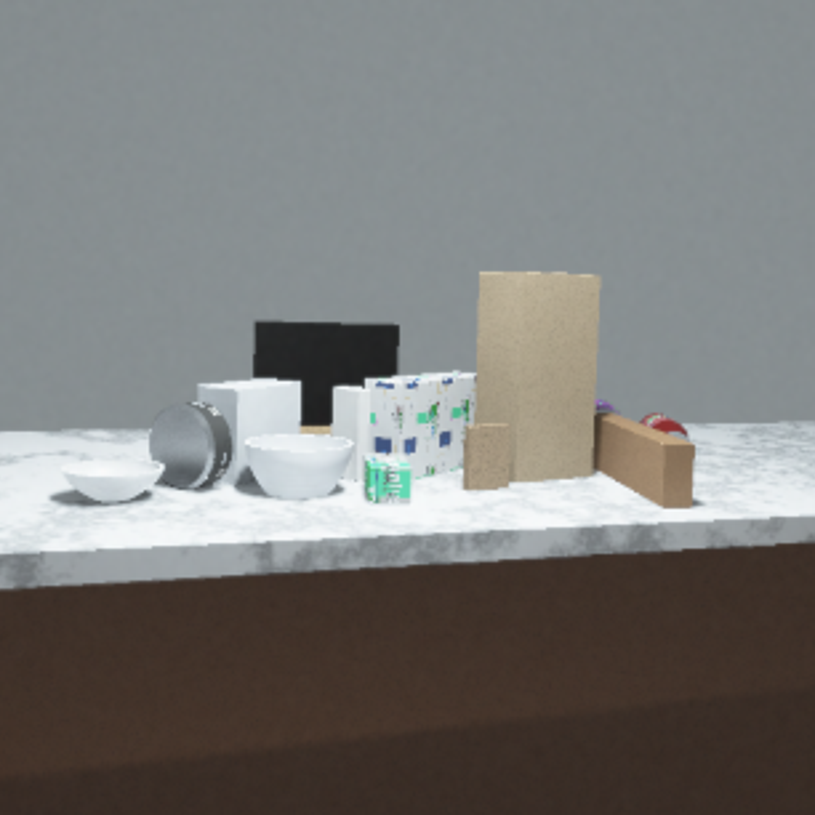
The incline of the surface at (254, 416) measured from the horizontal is 90 deg.
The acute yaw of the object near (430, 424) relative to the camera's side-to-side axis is 55 deg.
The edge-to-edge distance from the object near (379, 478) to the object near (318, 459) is 0.6 in.
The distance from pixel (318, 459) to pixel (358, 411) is 4.5 in.
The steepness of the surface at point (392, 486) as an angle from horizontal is 90 deg.
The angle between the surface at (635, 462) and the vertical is 0 deg.
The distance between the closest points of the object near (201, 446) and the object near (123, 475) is 0.5 in.
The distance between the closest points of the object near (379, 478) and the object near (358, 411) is 1.2 in.
